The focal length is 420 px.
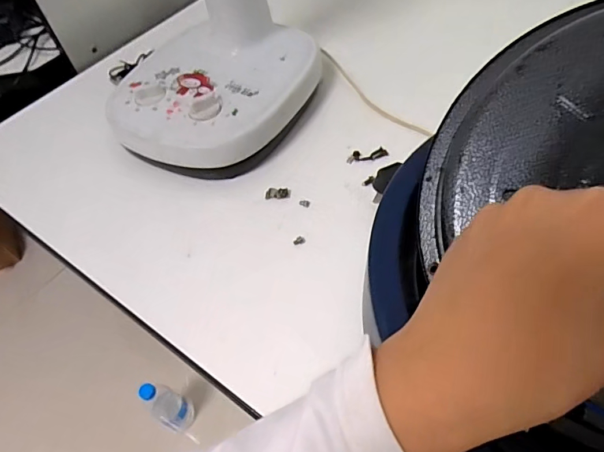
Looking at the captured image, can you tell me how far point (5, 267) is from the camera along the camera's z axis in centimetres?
116.4

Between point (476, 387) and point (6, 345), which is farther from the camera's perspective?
point (6, 345)

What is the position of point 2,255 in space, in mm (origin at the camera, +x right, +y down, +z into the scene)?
(-810, 80, 1140)

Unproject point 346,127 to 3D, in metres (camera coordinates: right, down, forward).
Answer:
(0.046, -0.102, 0.435)

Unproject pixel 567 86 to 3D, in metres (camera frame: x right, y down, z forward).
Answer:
(0.145, -0.076, 0.231)

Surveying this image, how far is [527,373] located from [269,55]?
38.8 cm

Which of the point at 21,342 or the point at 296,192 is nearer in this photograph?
the point at 296,192

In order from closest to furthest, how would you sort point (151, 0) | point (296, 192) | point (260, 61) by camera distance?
point (296, 192), point (260, 61), point (151, 0)

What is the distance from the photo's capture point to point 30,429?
1.305 meters

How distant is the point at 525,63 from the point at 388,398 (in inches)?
8.03

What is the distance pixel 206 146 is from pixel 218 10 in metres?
0.150

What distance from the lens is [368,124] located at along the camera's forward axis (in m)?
0.437

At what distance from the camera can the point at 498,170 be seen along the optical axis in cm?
23.7

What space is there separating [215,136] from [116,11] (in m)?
0.371

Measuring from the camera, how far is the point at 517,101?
23.7 centimetres

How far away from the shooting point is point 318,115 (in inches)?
17.54

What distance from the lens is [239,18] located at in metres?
0.417

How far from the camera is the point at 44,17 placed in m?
0.516

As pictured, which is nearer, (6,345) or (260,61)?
(260,61)

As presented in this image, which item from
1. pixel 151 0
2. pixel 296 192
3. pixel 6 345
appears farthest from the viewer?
pixel 6 345

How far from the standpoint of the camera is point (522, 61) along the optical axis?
240 mm

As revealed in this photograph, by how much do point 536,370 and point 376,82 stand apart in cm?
40.3
